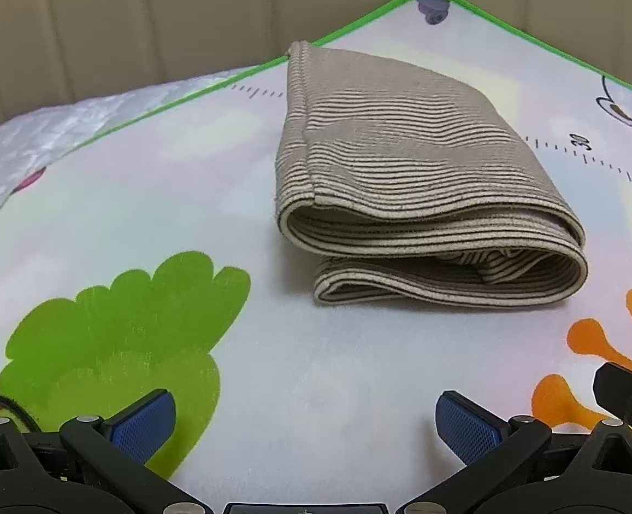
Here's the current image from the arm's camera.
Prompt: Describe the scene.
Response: A folded, striped cloth item lies on a pale mat printed with colourful shapes and edged in green. Two dark gripper fingers with blue pads reach in from the bottom. A beige padded surface is behind the mat, with some shiny, crinkled whitish material at the left.

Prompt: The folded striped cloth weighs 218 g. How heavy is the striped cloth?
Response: 218 g

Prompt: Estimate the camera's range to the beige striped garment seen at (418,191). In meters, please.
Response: about 0.190 m

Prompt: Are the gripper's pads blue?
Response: Yes, the pads on both fingers are blue.

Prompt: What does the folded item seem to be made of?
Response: Striped woven or knit fabric

